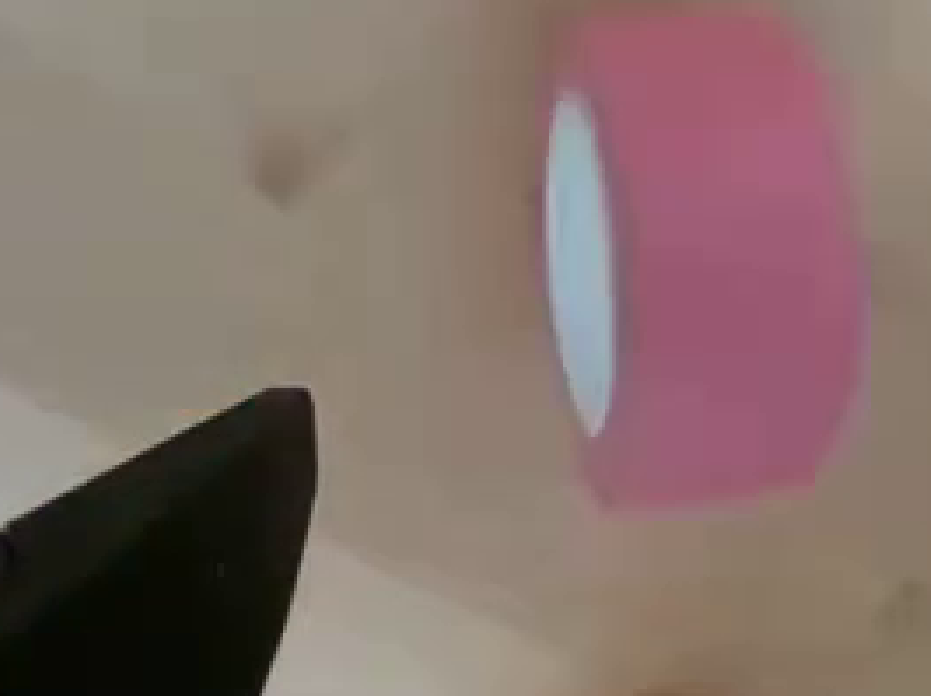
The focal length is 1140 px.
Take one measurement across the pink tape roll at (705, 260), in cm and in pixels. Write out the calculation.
Real size ≈ 5.6 cm
Edges: (705, 15), (705, 501)
Size in the image = 501 - 15 = 486 px
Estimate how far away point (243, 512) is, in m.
0.088
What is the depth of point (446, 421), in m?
0.186
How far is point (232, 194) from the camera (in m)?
0.162
